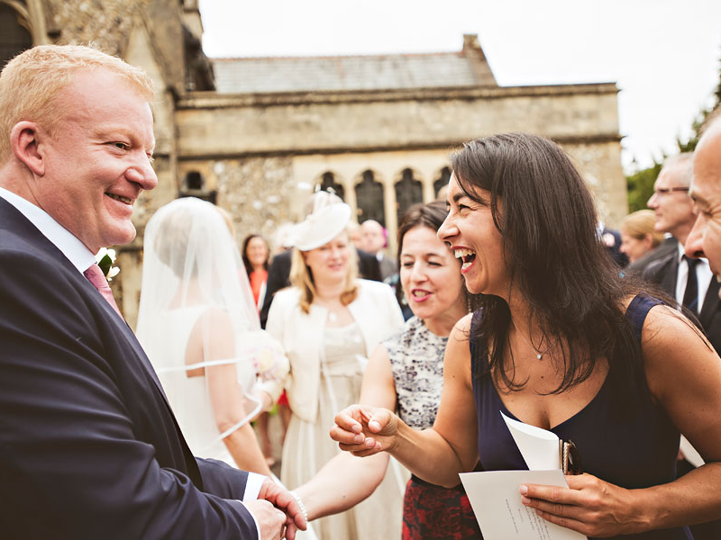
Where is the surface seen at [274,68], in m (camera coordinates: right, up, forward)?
(-3.18, 7.45, 22.11)

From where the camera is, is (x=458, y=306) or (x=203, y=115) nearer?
(x=458, y=306)

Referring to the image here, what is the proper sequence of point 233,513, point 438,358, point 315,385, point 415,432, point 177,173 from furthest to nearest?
point 177,173 > point 315,385 > point 438,358 > point 415,432 > point 233,513

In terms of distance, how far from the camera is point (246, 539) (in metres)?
1.55

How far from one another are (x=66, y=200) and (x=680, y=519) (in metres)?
1.93

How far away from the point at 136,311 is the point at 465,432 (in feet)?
33.5

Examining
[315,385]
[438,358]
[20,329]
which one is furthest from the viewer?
[315,385]

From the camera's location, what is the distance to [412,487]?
2.62 meters

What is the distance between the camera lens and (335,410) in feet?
13.1

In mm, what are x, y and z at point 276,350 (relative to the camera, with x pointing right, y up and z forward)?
(-515, -493, 3658)

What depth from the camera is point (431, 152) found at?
15384 mm

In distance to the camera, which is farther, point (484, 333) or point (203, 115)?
point (203, 115)

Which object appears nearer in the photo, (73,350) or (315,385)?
(73,350)

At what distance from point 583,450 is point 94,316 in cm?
143

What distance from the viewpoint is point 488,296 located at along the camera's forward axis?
7.13ft

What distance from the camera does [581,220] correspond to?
192 cm

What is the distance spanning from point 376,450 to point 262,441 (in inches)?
188

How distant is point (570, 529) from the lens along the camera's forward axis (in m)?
1.67

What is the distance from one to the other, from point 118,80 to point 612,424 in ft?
5.72

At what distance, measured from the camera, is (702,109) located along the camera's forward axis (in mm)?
23468

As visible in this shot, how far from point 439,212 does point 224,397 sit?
1.48 metres

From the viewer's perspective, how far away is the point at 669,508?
1678 millimetres

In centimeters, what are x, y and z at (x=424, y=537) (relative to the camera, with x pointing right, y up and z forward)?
(27, -114, 253)
